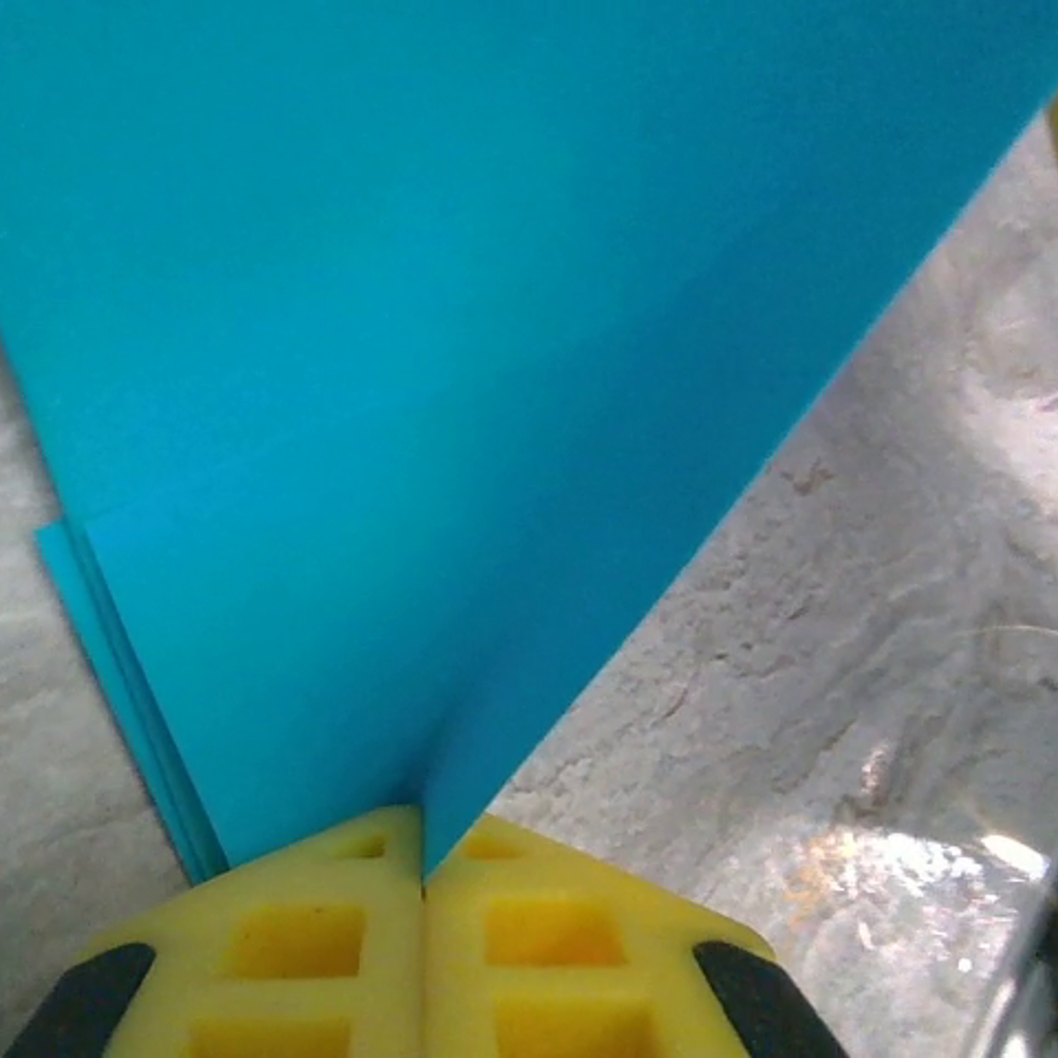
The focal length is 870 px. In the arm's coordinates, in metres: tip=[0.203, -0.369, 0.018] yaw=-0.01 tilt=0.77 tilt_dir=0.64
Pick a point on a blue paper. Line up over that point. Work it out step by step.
Blue paper: pixel (411, 318)
Going straight down, the gripper lands at: (397, 845)
Error right in the picture: about 0.001 m
Error up in the picture: about 0.058 m
Picture right, in the arm's axes = (cos(yaw), sin(yaw)) = (cos(-0.01), sin(-0.01)) = (1.000, -0.010)
Picture up, in the arm's axes = (-sin(yaw), cos(yaw)) = (0.010, 1.000)
Move = error right * picture right + error up * picture up = 0.001 * (1.000, -0.010) + 0.058 * (0.010, 1.000) = (0.002, 0.058) m
Goal = tip + move = (0.203, -0.369) + (0.002, 0.058) = (0.205, -0.311) m
Distance to move = sqrt(0.002^2 + 0.058^2) = 0.058 m
Lined up already (within 0.02 m)? 0.058 >= 0.02, so no
